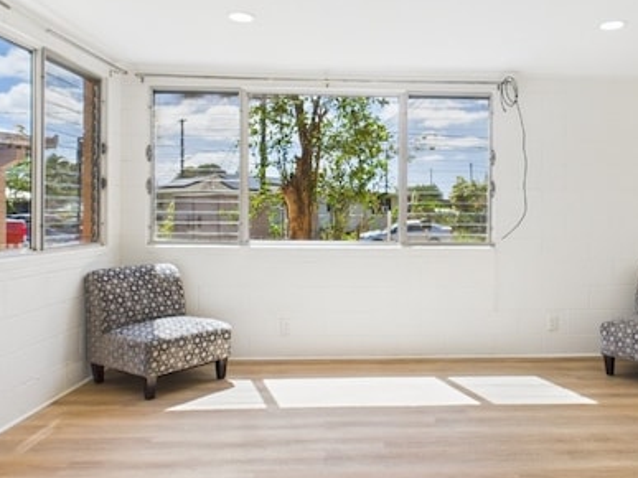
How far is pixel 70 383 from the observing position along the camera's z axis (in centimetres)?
378

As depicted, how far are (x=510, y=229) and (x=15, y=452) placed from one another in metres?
3.51

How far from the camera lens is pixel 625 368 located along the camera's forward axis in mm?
3696

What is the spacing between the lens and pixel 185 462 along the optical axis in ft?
8.68

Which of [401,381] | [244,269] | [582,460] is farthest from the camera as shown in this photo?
[244,269]

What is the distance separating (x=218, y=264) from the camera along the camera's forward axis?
14.2ft

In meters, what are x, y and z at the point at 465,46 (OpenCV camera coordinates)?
(1.03, -1.36, 3.38)

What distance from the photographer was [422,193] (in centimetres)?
427

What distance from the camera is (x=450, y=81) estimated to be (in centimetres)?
407

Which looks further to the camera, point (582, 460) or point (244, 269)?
point (244, 269)

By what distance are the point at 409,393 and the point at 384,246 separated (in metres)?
1.26

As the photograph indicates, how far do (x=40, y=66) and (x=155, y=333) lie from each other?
1804 millimetres

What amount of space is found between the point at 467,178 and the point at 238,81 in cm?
209

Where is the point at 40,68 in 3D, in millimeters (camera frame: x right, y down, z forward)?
(-1671, -1055, 3326)

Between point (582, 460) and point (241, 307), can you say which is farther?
point (241, 307)

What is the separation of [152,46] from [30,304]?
1871mm

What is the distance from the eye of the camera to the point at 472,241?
4.22 m

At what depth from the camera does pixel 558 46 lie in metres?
3.28

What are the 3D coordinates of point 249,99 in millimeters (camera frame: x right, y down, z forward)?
(-564, -1186, 4349)

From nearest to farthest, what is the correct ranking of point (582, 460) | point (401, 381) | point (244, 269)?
point (582, 460), point (401, 381), point (244, 269)

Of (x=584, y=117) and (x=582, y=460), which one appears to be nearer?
(x=582, y=460)

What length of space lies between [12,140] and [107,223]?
1112mm

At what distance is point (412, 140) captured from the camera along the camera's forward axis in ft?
14.0
